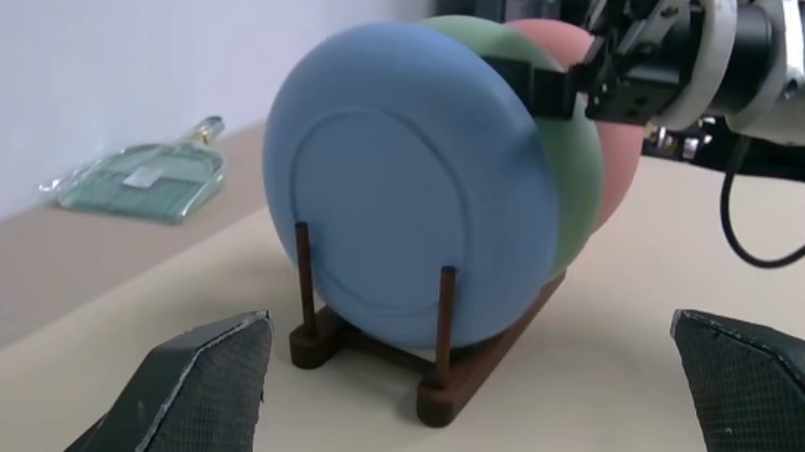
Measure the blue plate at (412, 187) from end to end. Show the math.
Real size ≈ 17.3 cm
Endpoints: (310, 54), (513, 320)
Apparent size = √((513 − 310)² + (320 − 54)²) = 335 px
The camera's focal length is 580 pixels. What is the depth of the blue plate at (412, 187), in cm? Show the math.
Depth = focal length × real size / apparent size = 580 × 17.3 / 335 = 30.0 cm
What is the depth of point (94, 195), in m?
0.579
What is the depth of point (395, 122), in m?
0.274
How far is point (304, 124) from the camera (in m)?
0.303
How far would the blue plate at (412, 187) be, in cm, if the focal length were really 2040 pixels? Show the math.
Depth = focal length × real size / apparent size = 2040 × 17.3 / 335 = 105.3 cm
